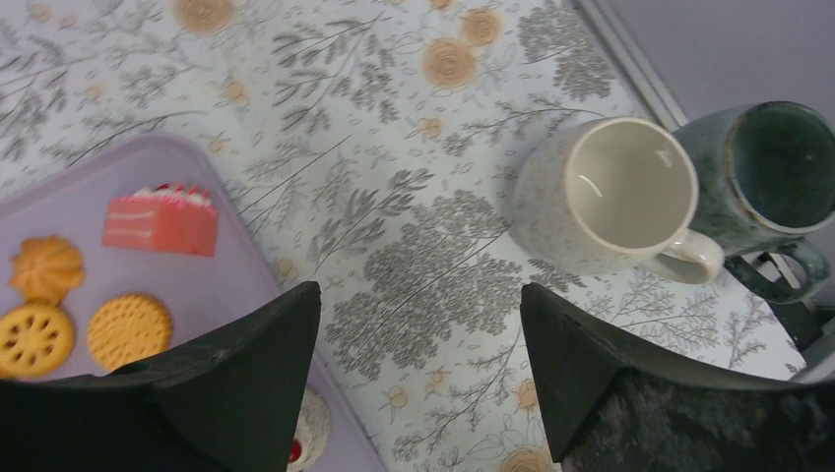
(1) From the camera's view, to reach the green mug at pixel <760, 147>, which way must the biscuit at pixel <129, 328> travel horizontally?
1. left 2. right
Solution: 2. right
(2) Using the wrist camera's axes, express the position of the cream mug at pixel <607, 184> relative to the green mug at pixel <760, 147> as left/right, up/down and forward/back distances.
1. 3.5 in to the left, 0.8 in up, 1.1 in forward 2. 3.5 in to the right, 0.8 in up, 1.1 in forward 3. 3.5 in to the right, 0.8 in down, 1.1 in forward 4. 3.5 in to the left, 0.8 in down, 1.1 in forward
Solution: 4. 3.5 in to the left, 0.8 in down, 1.1 in forward
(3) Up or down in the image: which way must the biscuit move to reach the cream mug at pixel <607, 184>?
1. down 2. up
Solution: 2. up
